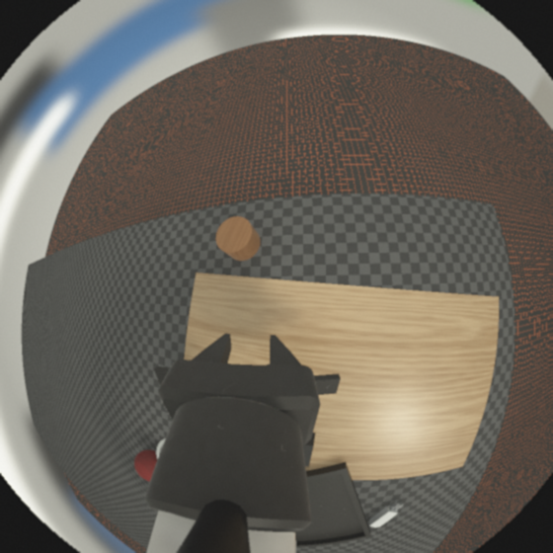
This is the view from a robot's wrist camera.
[request] Relative move from jaws to the cylinder seen at 238,238?
A: left: 0.7 inches; down: 3.0 inches; forward: 3.0 inches
B: left: 0.7 inches; up: 3.0 inches; forward: 3.0 inches
[reply] B
[request] How much lateral travel brings the tool tip in line with pixel 281,255?
A: left: 1.2 inches
B: right: 1.2 inches
[reply] B
[request] Does the end effector have to travel left to line up with the tray seen at 329,500?
A: No
B: Yes
[reply] A
[request] how far to strafe and how far to raise or lower to aim at the ball seen at 145,463
A: left: 6.5 inches; down: 7.9 inches
B: right: 6.5 inches; down: 7.9 inches
C: right: 6.5 inches; up: 7.9 inches
D: left: 6.5 inches; up: 7.9 inches
[reply] A
[request] After a 2.3 inches push forward along its pointing axis, is the end effector still shy of pixel 255,227?
A: Yes
B: No
[reply] A
[request] Which ways, and how much each, should the gripper shift so its fingertips land on pixel 219,268?
A: left: 1.8 inches; up: 1.5 inches; forward: 3.9 inches
B: right: 1.8 inches; down: 1.5 inches; forward: 3.9 inches
C: right: 1.8 inches; up: 1.5 inches; forward: 3.9 inches
D: left: 1.8 inches; down: 1.5 inches; forward: 3.9 inches
[reply] A
[request] How far should I advance the hand so its fingertips are level with pixel 281,255?
A: 7.0 inches
B: 3.4 inches
C: 1.7 inches
[reply] B
